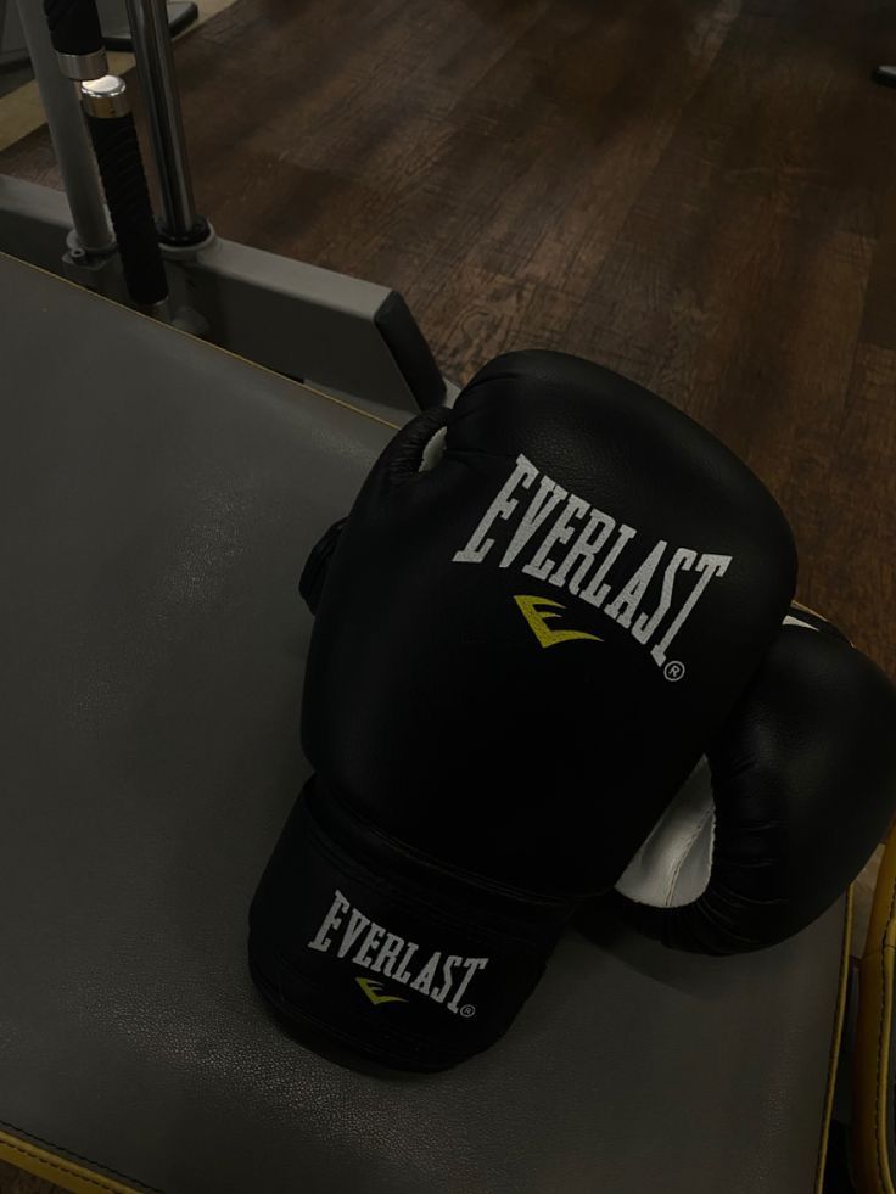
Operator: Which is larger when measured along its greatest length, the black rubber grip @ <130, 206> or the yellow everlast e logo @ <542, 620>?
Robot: The black rubber grip
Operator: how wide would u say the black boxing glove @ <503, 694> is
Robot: ~15.9 cm
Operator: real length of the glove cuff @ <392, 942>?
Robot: ~11.9 cm
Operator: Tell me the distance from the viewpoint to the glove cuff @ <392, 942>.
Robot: ~59.4 cm
